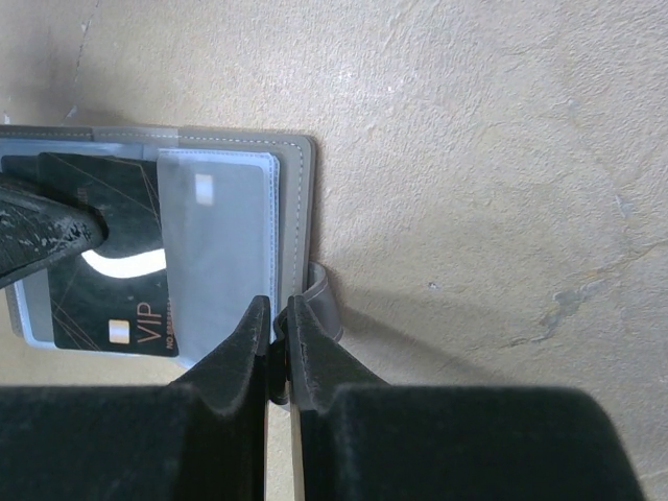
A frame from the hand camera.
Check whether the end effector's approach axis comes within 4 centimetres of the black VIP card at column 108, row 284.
No.
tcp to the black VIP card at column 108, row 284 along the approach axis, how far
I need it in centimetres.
3.0 centimetres.
